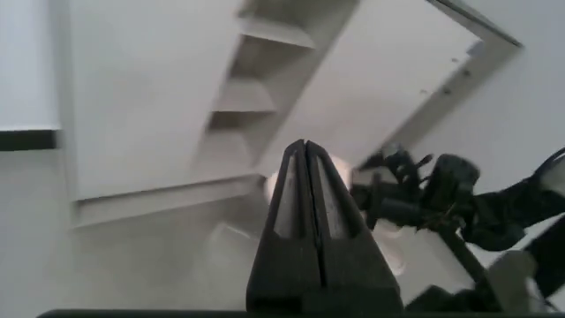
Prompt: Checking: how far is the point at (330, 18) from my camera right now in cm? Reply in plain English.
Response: The photo places the point at (330, 18) at a depth of 54.8 cm.

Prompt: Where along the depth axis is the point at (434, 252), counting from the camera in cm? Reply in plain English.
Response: The point at (434, 252) sits 104.9 cm from the camera.

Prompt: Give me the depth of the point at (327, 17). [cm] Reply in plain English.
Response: The camera depth at the point at (327, 17) is 54.6 cm.

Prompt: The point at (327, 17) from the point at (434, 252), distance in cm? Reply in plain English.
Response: Straight-line distance, the point at (327, 17) to the point at (434, 252): 92.5 cm.

